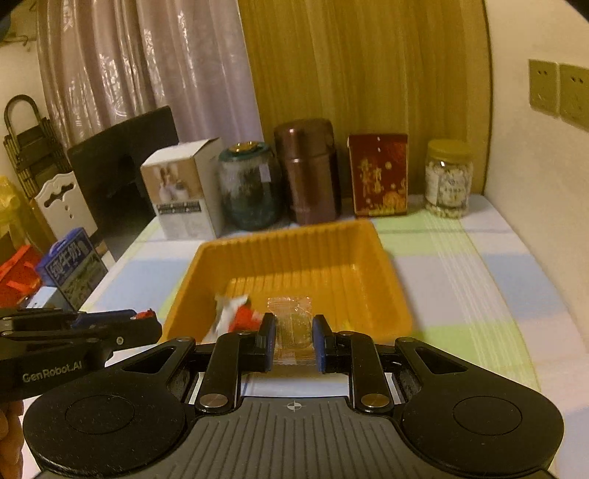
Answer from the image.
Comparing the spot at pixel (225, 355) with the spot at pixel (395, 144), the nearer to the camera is the spot at pixel (225, 355).
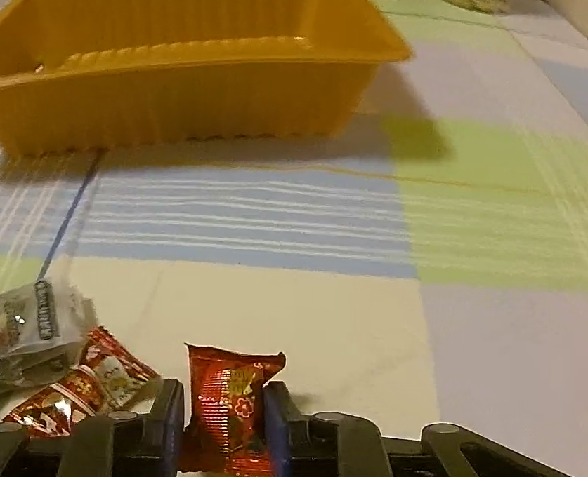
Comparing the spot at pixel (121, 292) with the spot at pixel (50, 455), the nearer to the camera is the spot at pixel (50, 455).
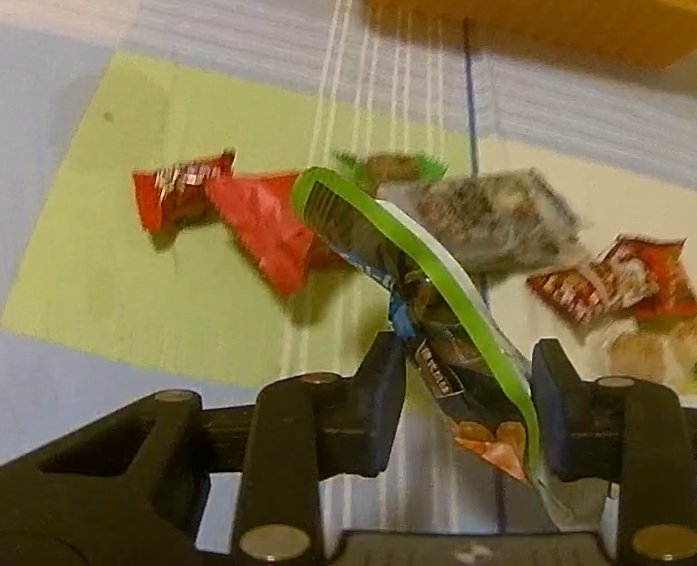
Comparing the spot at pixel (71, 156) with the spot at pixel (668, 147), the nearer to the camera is the spot at pixel (71, 156).
